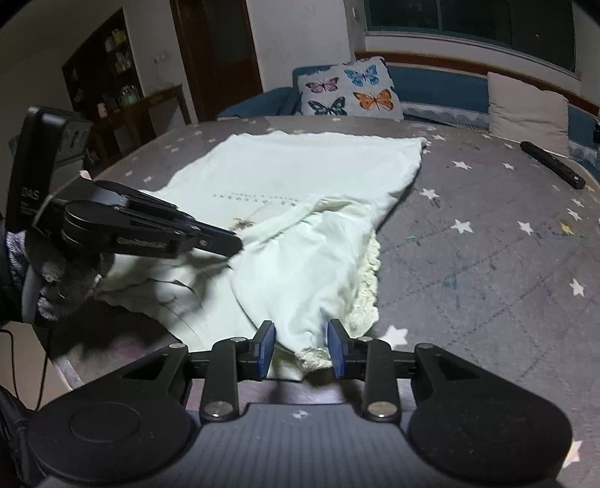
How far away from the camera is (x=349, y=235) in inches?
8.36

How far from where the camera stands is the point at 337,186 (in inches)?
13.04

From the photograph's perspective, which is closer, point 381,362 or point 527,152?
point 381,362

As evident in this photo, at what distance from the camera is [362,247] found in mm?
213

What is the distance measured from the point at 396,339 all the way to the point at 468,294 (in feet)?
0.241

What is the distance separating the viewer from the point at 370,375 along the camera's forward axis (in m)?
0.072

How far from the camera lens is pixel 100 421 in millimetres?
42

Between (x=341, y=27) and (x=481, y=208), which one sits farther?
(x=341, y=27)

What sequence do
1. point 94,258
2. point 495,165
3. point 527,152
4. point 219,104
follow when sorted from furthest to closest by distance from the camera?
1. point 219,104
2. point 527,152
3. point 495,165
4. point 94,258

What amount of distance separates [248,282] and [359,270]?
8.2 centimetres

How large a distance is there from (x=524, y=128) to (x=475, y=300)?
5.478 feet

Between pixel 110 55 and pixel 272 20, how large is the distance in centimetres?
249.9

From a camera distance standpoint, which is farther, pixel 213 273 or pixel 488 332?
pixel 213 273

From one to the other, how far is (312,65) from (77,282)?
2181 millimetres

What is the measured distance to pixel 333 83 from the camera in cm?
144.5

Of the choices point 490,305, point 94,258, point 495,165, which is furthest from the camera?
point 495,165

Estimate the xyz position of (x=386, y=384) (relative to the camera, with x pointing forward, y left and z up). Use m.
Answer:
(0.066, -0.023, -0.033)

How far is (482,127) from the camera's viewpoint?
133.7 cm

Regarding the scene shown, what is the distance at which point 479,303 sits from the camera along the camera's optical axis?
0.182 m

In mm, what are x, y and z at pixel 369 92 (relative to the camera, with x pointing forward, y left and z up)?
(1389, -405, 980)

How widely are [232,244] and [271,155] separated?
0.268 meters

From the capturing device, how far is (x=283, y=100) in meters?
1.696

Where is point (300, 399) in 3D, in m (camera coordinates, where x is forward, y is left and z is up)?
(0.156, 0.000, -0.085)
